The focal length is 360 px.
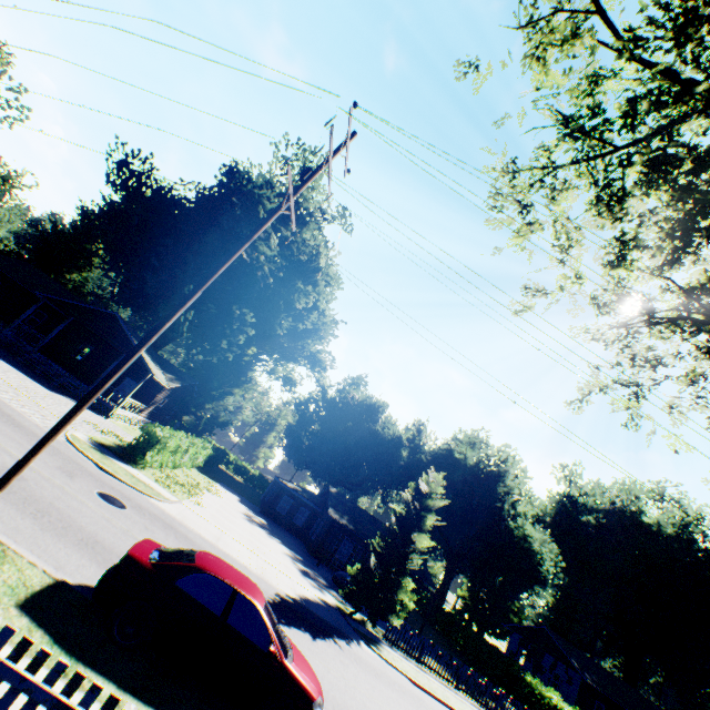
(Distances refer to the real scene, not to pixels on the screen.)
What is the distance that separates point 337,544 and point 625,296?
93.1 feet

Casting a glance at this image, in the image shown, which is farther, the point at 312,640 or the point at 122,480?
the point at 122,480

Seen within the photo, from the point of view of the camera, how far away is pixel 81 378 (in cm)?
3019

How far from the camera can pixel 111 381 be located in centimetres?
664

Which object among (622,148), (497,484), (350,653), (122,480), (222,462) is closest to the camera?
(622,148)

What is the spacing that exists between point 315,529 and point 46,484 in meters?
26.6

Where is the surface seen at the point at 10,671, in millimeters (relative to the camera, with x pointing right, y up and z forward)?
(-3110, -2860, 3205)

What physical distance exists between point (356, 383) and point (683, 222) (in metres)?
52.0

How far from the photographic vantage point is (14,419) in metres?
13.3

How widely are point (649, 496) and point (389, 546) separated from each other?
2384 inches

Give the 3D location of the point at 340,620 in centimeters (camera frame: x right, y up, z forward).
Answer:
(-70, -1243, 1661)

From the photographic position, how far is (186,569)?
21.9ft

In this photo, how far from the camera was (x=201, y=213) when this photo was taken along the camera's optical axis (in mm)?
31969

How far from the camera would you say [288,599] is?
1465 centimetres

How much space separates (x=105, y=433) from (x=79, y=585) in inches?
687

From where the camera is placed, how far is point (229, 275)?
116ft

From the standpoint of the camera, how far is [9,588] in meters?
5.57

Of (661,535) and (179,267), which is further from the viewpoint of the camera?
(661,535)

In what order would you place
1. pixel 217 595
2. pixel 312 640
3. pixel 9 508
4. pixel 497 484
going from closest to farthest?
1. pixel 217 595
2. pixel 9 508
3. pixel 312 640
4. pixel 497 484

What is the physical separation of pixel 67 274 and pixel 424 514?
5336 centimetres

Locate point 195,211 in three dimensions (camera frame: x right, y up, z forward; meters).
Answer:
(-14.35, 12.95, 32.00)

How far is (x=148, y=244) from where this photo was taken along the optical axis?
3709 centimetres

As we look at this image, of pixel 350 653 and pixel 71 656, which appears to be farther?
pixel 350 653
